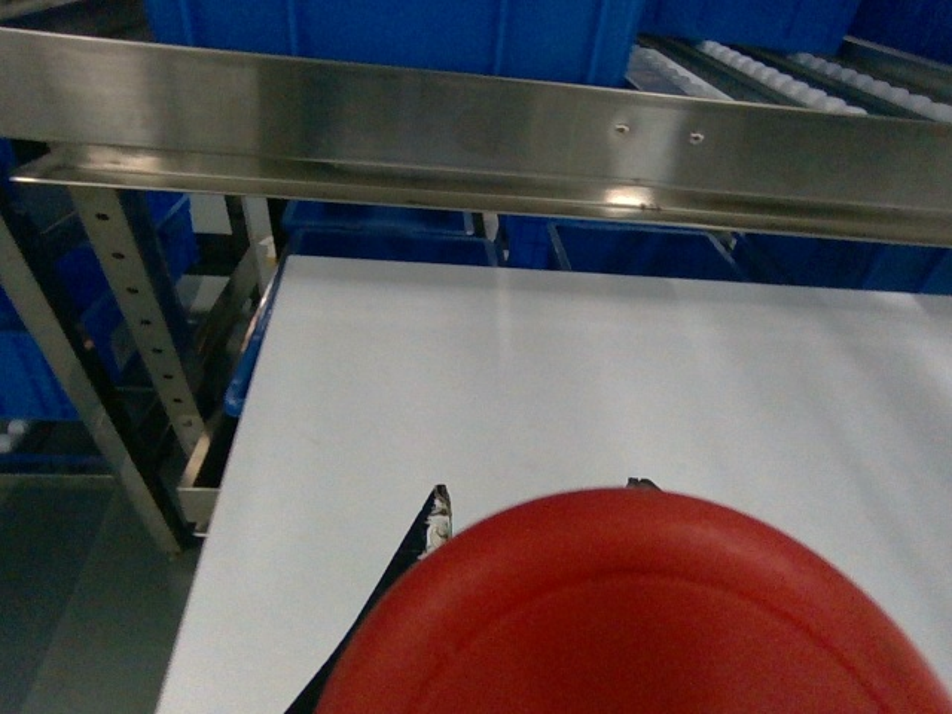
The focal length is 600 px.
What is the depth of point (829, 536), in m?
0.402
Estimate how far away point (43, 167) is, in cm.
41.8
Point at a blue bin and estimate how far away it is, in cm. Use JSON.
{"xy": [560, 40], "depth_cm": 40.3}
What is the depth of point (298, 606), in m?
0.324
